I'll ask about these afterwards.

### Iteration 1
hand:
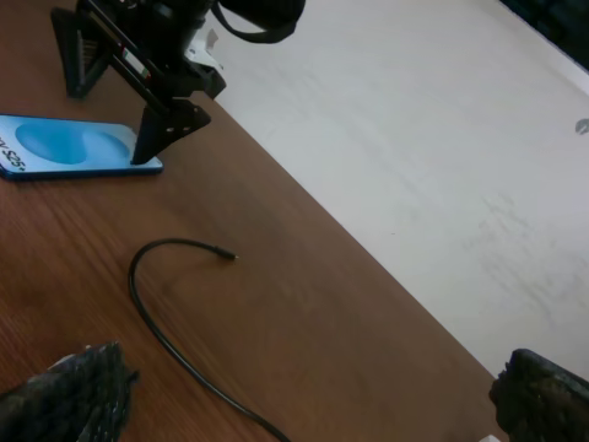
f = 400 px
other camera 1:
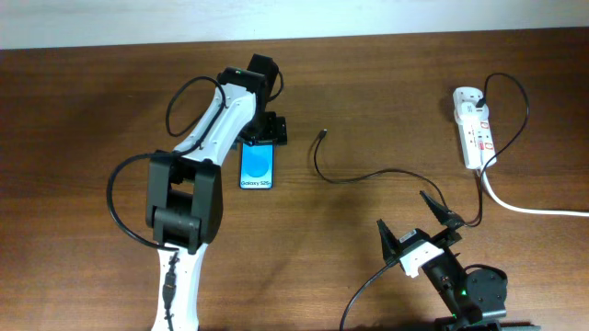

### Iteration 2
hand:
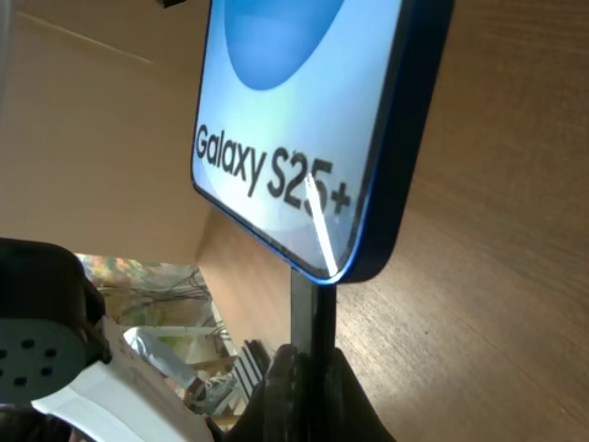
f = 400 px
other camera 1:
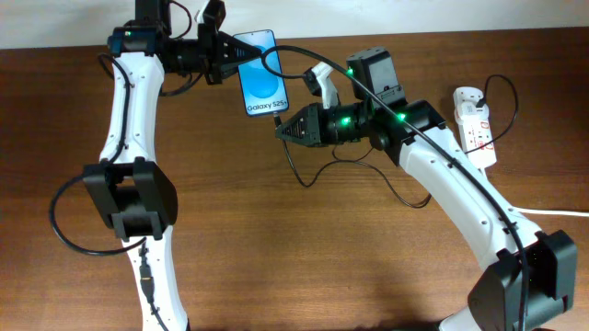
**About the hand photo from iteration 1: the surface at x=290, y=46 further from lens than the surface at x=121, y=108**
yes

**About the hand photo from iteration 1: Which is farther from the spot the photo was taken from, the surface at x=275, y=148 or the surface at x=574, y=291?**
The surface at x=275, y=148 is the more distant one.


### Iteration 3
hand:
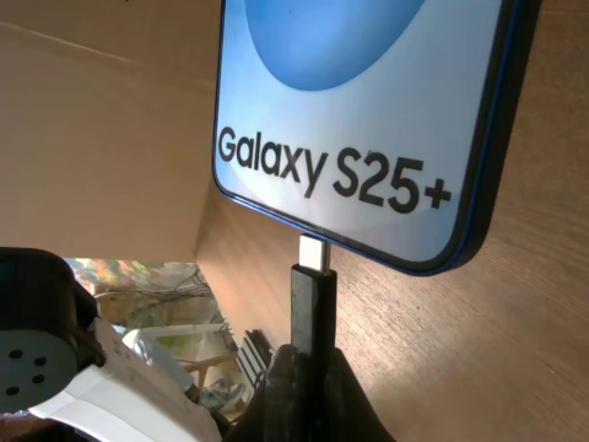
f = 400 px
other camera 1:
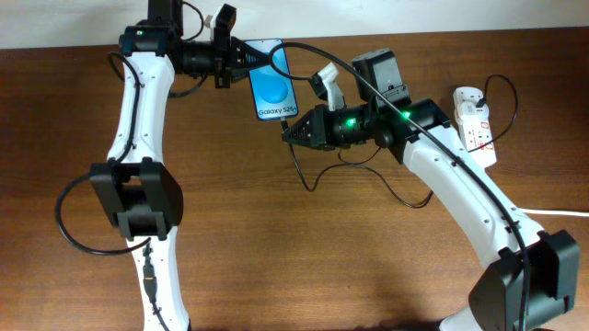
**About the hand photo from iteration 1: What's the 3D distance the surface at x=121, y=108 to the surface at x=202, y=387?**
~36.6cm

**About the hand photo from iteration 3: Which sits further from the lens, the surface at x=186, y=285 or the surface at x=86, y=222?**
The surface at x=186, y=285 is further.

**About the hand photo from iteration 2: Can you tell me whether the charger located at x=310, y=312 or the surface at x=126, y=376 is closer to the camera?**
Looks like the charger located at x=310, y=312.

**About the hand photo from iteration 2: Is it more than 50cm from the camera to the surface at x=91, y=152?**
yes

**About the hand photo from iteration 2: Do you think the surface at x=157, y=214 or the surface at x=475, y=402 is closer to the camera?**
The surface at x=475, y=402 is closer to the camera.

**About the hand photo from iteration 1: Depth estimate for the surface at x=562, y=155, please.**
50.3cm.

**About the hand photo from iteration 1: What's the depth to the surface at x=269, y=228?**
Somewhere near 50.9cm.

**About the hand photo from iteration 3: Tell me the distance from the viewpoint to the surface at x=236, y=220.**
Its depth is about 74.8cm.

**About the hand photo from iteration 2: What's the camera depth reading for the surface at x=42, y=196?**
76.1cm or so.

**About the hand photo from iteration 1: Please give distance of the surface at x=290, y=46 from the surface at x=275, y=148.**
About 16.6cm, straight-line.

